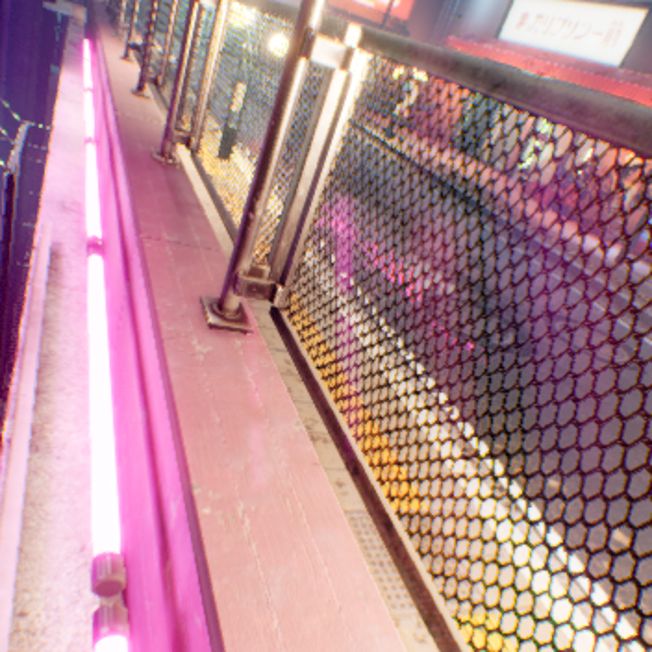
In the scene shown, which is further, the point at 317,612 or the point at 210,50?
the point at 210,50

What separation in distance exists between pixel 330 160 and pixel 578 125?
3.97 feet

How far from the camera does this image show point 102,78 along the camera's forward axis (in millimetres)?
8016

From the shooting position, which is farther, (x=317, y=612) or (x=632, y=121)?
(x=317, y=612)

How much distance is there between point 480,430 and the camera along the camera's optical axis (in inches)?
202

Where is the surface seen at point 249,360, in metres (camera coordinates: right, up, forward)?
(-0.32, -0.15, 2.41)

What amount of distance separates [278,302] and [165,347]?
0.53m

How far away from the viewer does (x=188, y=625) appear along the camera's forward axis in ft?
4.77

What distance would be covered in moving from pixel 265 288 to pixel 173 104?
2.57m

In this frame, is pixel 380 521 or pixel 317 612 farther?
pixel 380 521

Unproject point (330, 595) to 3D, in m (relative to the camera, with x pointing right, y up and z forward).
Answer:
(0.01, -0.70, 1.49)

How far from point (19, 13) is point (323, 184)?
1452 cm

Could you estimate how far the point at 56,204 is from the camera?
17.1 feet

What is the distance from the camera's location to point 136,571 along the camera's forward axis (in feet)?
7.02

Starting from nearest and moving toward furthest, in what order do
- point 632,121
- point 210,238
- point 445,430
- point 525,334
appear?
point 632,121
point 210,238
point 445,430
point 525,334

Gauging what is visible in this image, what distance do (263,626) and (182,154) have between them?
29.0 ft

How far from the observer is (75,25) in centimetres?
1727

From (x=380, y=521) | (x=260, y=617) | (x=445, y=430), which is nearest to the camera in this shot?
(x=260, y=617)

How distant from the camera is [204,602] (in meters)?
1.37

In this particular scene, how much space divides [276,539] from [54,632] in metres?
0.96

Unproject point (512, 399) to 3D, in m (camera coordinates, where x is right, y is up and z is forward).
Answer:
(1.82, -0.75, 5.93)

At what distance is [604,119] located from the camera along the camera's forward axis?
3.85 feet

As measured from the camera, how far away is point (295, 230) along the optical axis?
8.69 feet
